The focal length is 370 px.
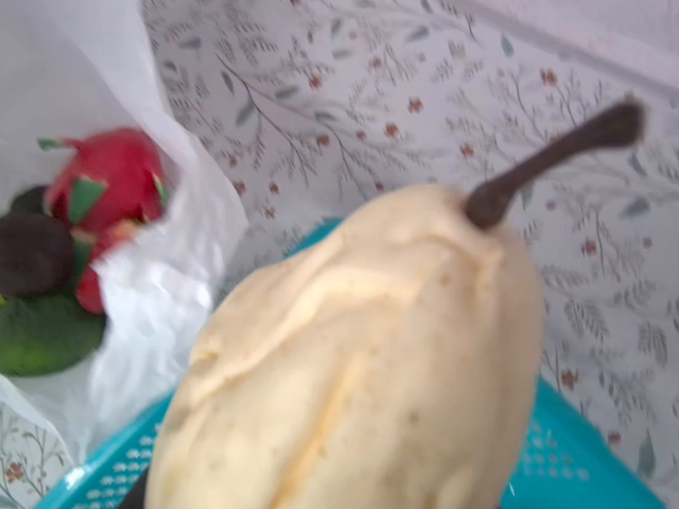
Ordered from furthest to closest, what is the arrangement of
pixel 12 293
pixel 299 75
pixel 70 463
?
pixel 299 75, pixel 70 463, pixel 12 293

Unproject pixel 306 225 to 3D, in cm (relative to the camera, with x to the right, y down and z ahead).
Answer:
(-3.5, -2.8, 37.7)

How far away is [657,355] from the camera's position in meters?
0.340

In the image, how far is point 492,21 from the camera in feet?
1.459

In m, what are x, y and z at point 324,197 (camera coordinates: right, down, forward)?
(-0.017, -0.056, 0.385)

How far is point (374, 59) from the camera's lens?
433 millimetres

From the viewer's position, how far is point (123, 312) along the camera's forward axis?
0.218 metres

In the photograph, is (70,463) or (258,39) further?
(258,39)

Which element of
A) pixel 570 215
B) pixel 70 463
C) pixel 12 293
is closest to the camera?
pixel 12 293

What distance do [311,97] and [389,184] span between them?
0.136 meters

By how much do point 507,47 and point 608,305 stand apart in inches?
11.02

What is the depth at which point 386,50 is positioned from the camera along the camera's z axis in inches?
17.17

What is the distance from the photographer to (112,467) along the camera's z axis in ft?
0.763

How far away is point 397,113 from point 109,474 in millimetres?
390

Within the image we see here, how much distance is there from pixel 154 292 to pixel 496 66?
41.7 cm

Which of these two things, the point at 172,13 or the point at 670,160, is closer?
the point at 670,160

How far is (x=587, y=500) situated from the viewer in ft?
0.762

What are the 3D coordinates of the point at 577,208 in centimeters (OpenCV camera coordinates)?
(22.6, -4.3, 37.7)

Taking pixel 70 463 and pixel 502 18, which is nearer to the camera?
pixel 70 463

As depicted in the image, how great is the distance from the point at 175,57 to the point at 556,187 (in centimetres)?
45.7

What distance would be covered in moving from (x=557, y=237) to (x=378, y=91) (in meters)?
0.231

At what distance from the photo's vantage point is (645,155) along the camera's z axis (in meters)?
0.391

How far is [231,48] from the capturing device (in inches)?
17.47
